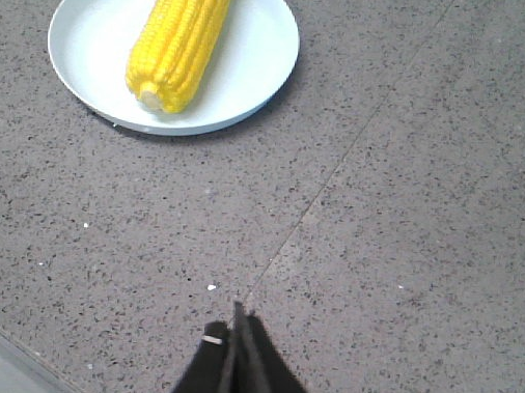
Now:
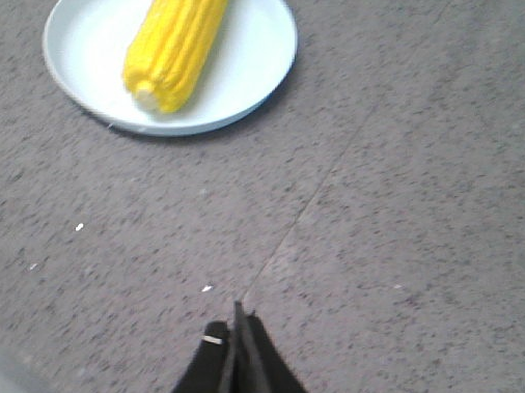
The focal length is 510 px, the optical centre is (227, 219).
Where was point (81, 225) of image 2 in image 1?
[87, 224]
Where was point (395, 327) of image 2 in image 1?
[398, 327]
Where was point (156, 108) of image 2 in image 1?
[160, 108]
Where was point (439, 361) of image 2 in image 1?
[441, 361]
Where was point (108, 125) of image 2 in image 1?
[113, 125]
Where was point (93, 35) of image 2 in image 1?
[99, 34]
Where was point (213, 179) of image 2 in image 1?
[217, 179]
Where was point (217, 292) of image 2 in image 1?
[222, 291]
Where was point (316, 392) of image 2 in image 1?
[320, 390]
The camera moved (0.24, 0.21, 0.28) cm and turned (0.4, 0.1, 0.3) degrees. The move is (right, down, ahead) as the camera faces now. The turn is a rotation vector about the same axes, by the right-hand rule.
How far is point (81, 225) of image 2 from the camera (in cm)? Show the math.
Same point in image 1: (87, 224)
Lens distortion: small
Corrected for the turn = (87, 224) rotated by (-0.4, -0.1, -0.3) degrees = (86, 228)
Shift in x = 86 - 81 = 5 px, too small to triangulate
Depth by eye ≈ 31.6 cm
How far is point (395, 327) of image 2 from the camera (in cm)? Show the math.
Same point in image 1: (398, 327)
Lens distortion: small
Corrected for the turn = (398, 327) rotated by (-0.4, -0.1, -0.3) degrees = (398, 330)
Shift in x = 398 - 395 = 3 px, too small to triangulate
Depth by eye ≈ 29.2 cm
